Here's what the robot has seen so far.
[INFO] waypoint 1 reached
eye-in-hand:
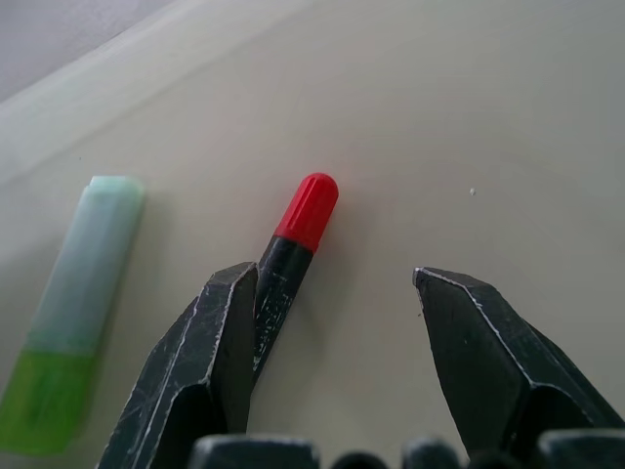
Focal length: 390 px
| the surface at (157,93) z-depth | 16.9 cm. |
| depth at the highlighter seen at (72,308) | 13.3 cm. |
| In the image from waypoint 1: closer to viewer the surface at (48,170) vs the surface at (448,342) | The surface at (448,342). |
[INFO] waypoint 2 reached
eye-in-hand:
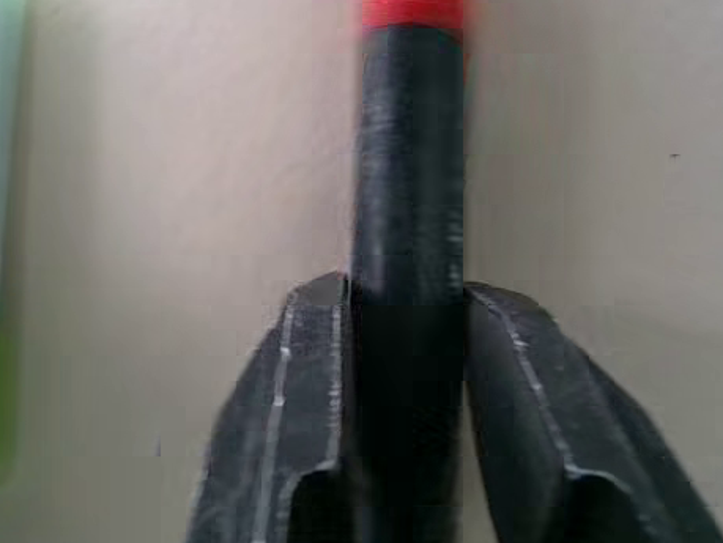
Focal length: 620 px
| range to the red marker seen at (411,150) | 9.2 cm. |
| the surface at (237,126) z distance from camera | 11.7 cm. |
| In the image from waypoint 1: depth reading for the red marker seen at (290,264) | 13.2 cm. |
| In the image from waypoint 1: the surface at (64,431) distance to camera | 12.2 cm. |
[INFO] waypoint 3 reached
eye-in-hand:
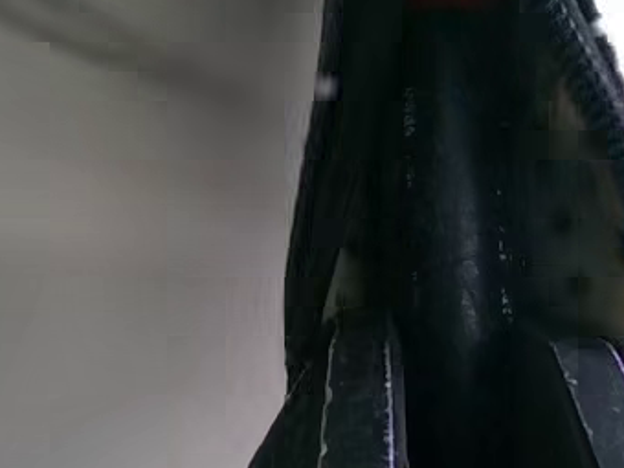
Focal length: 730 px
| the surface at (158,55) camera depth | 11.5 cm. |
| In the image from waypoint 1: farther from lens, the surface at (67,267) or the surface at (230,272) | The surface at (67,267). |
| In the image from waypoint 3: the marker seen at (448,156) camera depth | 8.9 cm. |
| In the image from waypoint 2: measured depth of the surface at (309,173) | 11.2 cm. |
